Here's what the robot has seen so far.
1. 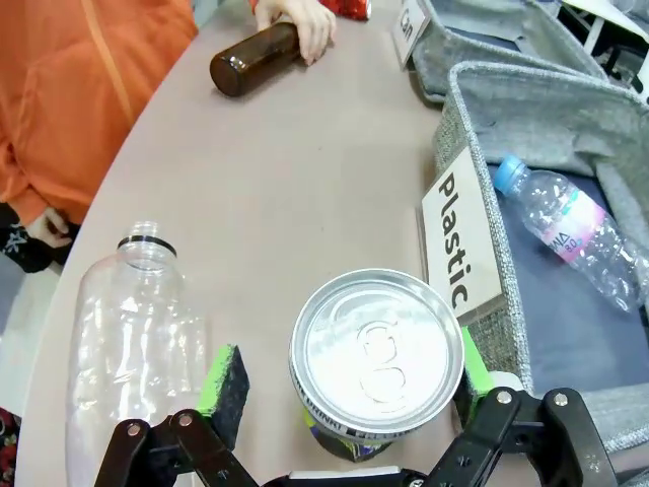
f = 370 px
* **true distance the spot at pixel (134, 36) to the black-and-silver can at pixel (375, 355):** 21.3 inches
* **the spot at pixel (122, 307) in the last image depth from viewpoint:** 7.0 inches
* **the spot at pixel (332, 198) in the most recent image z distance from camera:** 11.8 inches
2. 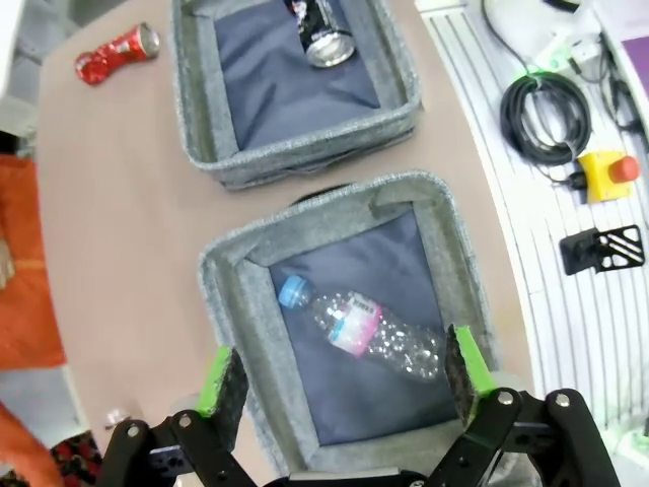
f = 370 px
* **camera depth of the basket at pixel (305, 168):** 14.4 inches
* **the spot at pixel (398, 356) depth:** 12.8 inches
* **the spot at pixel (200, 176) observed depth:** 16.1 inches
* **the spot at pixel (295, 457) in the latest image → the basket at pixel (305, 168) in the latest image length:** 11.7 inches
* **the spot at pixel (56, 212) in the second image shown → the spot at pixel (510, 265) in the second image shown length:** 23.7 inches
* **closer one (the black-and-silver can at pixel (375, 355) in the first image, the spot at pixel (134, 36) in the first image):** the black-and-silver can at pixel (375, 355) in the first image
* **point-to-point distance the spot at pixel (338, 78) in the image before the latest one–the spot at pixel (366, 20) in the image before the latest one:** 7.4 inches
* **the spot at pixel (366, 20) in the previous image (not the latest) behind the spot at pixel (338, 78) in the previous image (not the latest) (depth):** 3.8 inches
